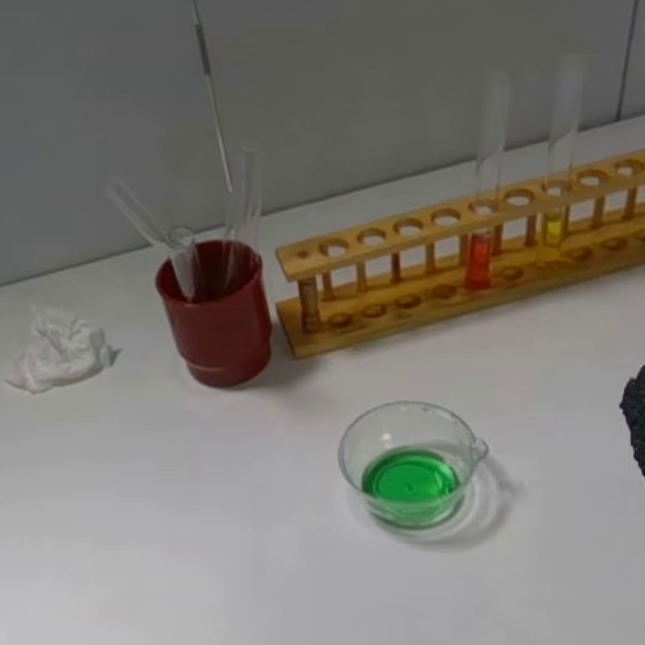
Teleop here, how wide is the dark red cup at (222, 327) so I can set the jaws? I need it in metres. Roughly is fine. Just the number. 0.07
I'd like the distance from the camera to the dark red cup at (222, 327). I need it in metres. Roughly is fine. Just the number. 0.62
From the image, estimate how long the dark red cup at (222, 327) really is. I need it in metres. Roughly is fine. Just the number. 0.11
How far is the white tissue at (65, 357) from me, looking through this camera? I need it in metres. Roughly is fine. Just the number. 0.70
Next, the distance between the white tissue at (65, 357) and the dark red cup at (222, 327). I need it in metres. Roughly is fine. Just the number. 0.16
